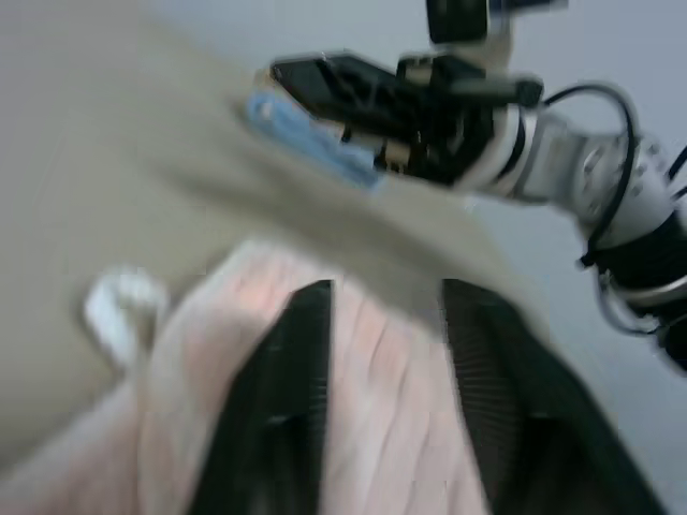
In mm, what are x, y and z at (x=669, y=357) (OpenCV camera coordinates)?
(236, 71, 301)

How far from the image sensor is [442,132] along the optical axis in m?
0.219

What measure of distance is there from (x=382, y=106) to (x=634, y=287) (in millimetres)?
214

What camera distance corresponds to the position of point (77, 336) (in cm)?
12.5

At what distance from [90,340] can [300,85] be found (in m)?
0.129

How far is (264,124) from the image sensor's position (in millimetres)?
393

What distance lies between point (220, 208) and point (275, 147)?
6.94 inches

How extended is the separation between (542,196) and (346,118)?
0.146 m

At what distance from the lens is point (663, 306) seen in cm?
28.0

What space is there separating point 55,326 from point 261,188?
189 millimetres

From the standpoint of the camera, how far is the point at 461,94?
20.3cm

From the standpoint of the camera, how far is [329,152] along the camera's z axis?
40.5 cm

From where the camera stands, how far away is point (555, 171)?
0.858 ft

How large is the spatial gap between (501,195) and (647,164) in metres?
0.088

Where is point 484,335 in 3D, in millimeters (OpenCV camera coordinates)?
(26, 14, 76)

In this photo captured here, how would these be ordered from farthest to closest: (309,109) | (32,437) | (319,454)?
(309,109), (32,437), (319,454)

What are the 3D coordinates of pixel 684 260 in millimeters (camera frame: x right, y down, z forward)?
(214, 0, 262)

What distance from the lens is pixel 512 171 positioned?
0.823ft

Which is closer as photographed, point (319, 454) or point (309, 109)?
point (319, 454)

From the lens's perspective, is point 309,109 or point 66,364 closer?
point 66,364

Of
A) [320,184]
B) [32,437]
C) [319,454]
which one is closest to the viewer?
[319,454]

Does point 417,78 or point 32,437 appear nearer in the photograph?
point 32,437

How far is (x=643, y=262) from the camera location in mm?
271
